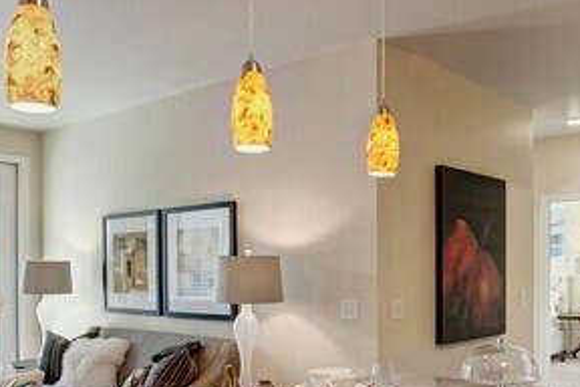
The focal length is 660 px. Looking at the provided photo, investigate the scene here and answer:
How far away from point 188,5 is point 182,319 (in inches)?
99.1

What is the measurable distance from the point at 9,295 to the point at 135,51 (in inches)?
132

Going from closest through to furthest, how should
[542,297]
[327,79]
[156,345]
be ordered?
1. [327,79]
2. [156,345]
3. [542,297]

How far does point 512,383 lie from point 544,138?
15.9ft

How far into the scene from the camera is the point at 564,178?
6566 millimetres

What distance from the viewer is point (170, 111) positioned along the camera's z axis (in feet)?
17.6

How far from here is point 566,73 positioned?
450cm

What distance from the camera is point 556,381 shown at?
23.6 feet

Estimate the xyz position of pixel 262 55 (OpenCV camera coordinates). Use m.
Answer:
(-0.16, -0.85, 4.26)

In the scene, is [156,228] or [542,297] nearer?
[156,228]

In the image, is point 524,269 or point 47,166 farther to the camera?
point 47,166

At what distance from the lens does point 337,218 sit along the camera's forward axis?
4.00m

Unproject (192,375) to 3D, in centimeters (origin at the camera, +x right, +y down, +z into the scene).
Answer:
(-62, 118, 418)

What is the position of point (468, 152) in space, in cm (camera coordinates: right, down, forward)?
(128, -29, 464)

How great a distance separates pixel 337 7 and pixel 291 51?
2.53ft

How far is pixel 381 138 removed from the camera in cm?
246

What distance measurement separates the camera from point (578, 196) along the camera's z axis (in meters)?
6.41

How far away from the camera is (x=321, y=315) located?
4.04m

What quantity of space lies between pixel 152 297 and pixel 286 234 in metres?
1.64

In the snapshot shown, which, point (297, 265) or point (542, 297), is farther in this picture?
point (542, 297)

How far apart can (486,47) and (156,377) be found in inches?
115

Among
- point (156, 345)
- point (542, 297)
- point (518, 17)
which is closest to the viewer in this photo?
point (518, 17)

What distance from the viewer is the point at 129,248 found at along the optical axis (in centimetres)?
563
